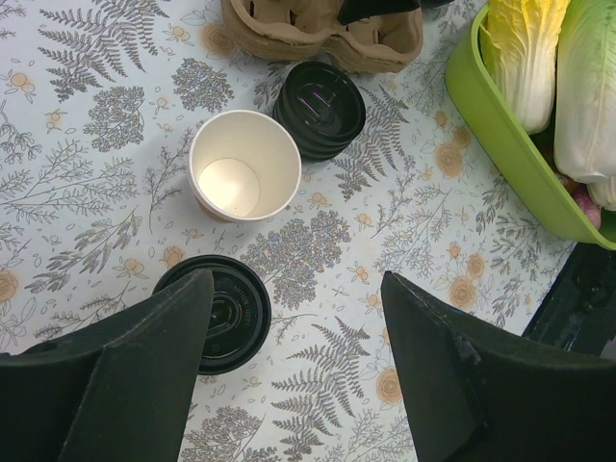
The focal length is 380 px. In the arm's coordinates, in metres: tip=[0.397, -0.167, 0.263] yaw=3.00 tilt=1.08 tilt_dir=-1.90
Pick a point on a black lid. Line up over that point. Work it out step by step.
Black lid: at (241, 318)
Going straight down, the gripper lands at: (236, 288)
Gap right in the image ≈ 0.004 m
Gap up in the image ≈ -0.022 m
Image right, in the arm's axes = (cos(yaw), sin(yaw)) = (cos(3.00), sin(3.00)) = (-0.990, 0.141)
Image up, in the arm's axes = (-sin(yaw), cos(yaw)) = (-0.141, -0.990)
Move = gap right * image right + gap up * image up = 0.004 * (-0.990, 0.141) + (-0.022) * (-0.141, -0.990) = (-0.001, 0.022) m
New position = tip + move = (0.397, -0.167) + (-0.001, 0.022) = (0.396, -0.145) m
Length of the move = sqrt((-0.001)^2 + 0.022^2) = 0.022 m
Lined up before moving (within 0.02 m)? 0.022 >= 0.02, so no
